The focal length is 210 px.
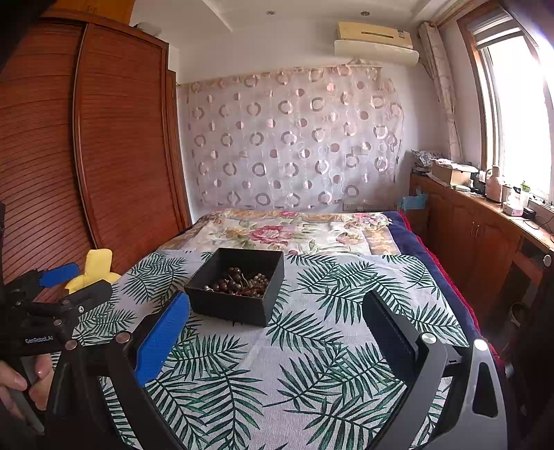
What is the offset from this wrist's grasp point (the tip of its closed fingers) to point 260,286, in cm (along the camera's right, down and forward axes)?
(-2.5, 4.8, 20.7)

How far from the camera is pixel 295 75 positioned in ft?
5.52

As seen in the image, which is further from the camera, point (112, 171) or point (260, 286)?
point (112, 171)

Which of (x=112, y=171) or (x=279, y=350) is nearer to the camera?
(x=279, y=350)

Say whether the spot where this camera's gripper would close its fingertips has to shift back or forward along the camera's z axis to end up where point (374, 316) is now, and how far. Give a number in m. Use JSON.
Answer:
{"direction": "back", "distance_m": 0.041}

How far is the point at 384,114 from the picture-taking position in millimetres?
1674

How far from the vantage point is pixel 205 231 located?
1.27 meters

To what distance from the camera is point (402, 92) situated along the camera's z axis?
60.49 inches

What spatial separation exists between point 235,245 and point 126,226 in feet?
2.05

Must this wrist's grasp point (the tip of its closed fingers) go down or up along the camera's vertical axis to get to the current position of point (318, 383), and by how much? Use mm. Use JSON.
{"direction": "down", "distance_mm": 134}

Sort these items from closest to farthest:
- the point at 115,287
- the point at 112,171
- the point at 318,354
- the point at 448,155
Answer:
the point at 318,354 → the point at 115,287 → the point at 112,171 → the point at 448,155

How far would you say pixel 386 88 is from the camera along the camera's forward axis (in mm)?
1554

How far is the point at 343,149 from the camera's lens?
1.92 m

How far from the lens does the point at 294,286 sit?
0.37m

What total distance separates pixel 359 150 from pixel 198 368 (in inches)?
84.52

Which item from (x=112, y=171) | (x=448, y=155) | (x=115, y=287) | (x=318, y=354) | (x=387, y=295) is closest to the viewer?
(x=318, y=354)

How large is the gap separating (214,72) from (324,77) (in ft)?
3.85

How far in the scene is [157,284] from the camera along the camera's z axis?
39.3 centimetres

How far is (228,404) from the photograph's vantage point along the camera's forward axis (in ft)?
0.57

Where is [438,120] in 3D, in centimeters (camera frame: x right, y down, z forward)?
(170.9, -119.3, 151.0)

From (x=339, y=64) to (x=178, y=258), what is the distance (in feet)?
7.33

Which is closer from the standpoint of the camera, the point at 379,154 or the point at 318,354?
the point at 318,354

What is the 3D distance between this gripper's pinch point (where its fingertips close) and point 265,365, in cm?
16.0

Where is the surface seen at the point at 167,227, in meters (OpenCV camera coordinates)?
(-0.725, -0.038, 1.300)

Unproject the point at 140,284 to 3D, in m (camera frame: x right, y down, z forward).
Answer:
(-0.302, 0.113, 0.395)

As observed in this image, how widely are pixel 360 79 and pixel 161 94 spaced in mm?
1781

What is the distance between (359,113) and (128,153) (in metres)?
1.96
